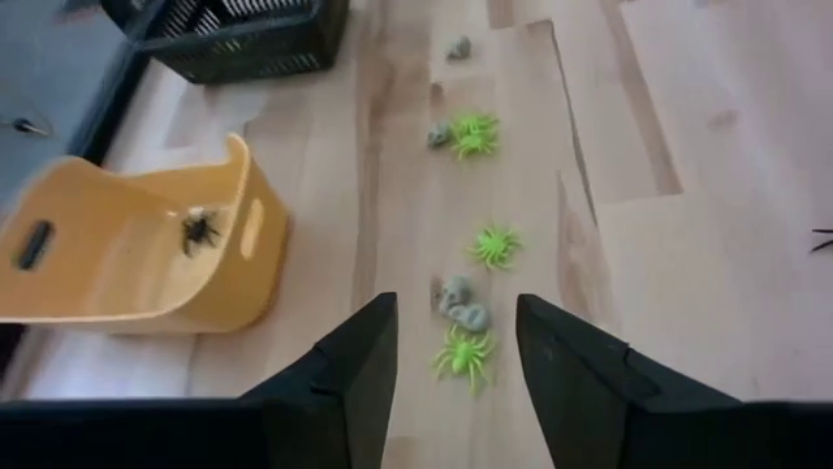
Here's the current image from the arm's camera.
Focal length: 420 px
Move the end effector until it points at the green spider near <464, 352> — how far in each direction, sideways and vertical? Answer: 1.0 cm right, 6.3 cm down.
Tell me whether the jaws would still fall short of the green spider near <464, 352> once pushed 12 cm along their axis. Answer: No.
